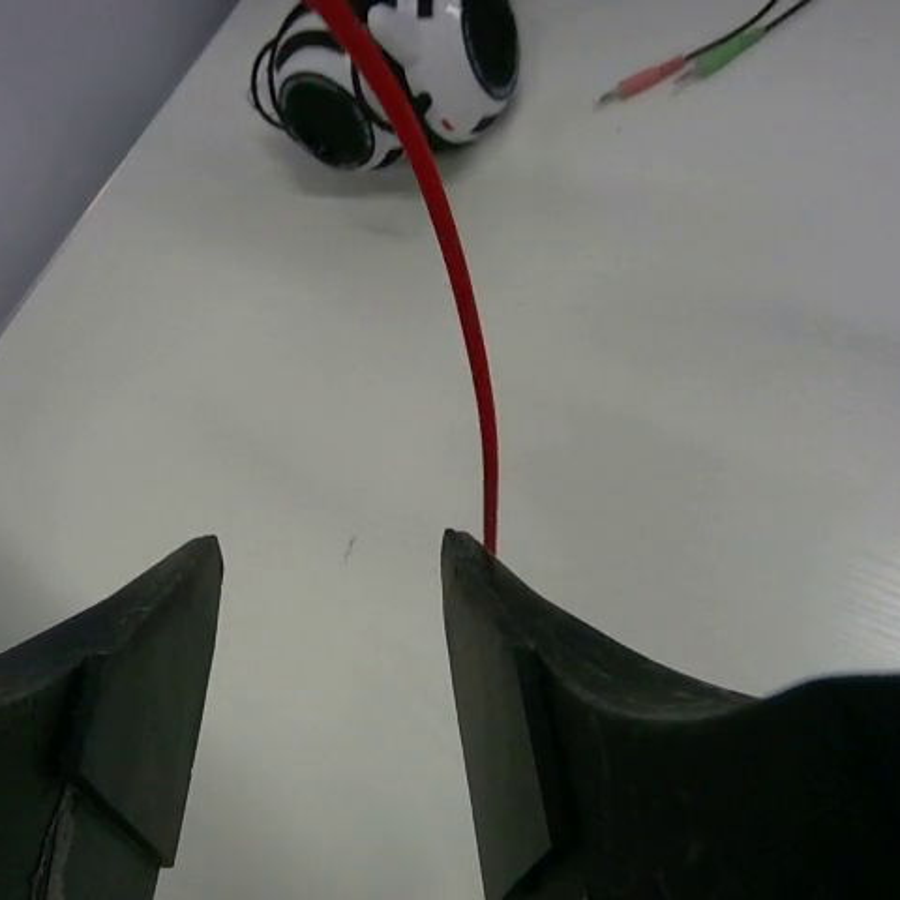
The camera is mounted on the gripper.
Input: How far must the jaws travel forward to reach the level of the black-and-white headphones, in centimeters? No need to be exact. Tell me briefly.
Output: Something like 32cm.
Input: how far left or right do the fingers have to go to be in line with the black-and-white headphones
Answer in centimeters. No need to be exact. Tell me briefly.
Output: My estimate is 6cm right.
